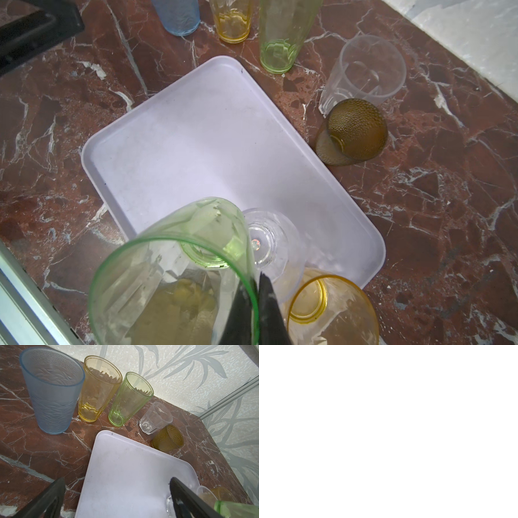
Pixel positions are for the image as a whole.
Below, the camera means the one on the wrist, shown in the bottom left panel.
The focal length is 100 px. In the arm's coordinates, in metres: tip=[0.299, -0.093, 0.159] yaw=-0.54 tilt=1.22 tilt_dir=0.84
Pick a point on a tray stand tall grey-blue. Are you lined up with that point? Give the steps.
Tray stand tall grey-blue: pixel (52, 396)
Spot straight below the gripper: (81, 501)
Error right in the image ≈ -0.090 m
Error up in the image ≈ 0.100 m
Image right, in the arm's axes = (cos(yaw), sin(yaw)) = (cos(-0.54), sin(-0.54)) = (0.858, -0.514)
Image up, in the arm's axes = (-sin(yaw), cos(yaw)) = (0.514, 0.858)
Move = error right * image right + error up * image up = -0.090 * (0.858, -0.514) + 0.100 * (0.514, 0.858) = (-0.026, 0.132) m
Target = tip + move = (0.299, -0.093) + (-0.026, 0.132) = (0.273, 0.039) m
Length of the move = sqrt((-0.026)^2 + 0.132^2) = 0.135 m
Lined up (within 0.02 m)? 0.135 >= 0.02, so no
